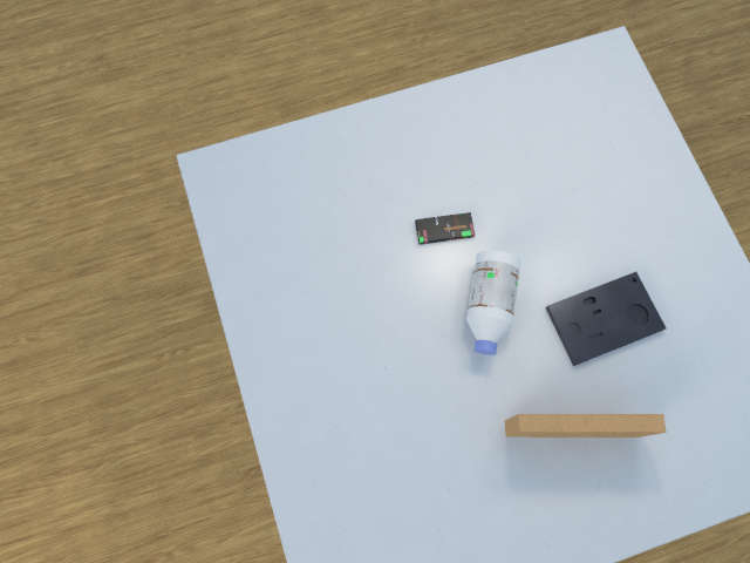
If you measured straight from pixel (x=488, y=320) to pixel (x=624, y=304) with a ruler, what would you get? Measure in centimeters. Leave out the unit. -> 21
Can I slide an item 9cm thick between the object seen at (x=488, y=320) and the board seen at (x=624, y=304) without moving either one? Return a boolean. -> false
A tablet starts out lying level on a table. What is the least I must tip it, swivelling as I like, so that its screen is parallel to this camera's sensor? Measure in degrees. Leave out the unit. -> 17
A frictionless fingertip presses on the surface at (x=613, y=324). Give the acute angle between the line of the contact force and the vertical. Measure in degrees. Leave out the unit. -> 0
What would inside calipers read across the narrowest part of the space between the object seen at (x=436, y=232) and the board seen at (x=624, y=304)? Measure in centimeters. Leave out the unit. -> 15
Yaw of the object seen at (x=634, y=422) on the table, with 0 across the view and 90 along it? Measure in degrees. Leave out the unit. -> 0
